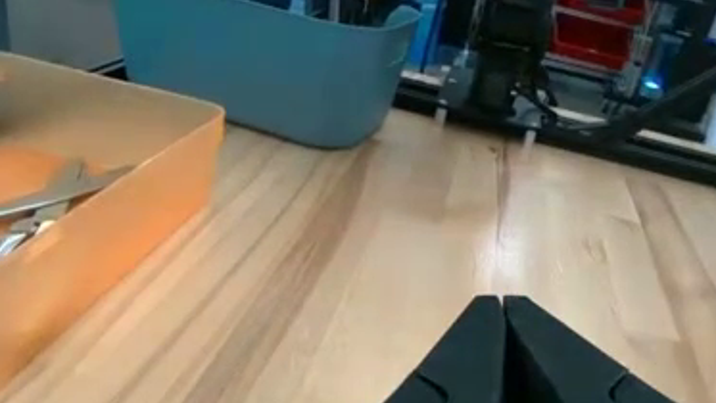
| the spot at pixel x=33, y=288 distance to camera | 29 cm |
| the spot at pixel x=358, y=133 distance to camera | 60 cm |
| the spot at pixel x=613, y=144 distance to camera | 72 cm |
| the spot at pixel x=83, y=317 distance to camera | 34 cm |
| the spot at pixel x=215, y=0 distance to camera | 55 cm |
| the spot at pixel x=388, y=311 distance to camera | 38 cm |
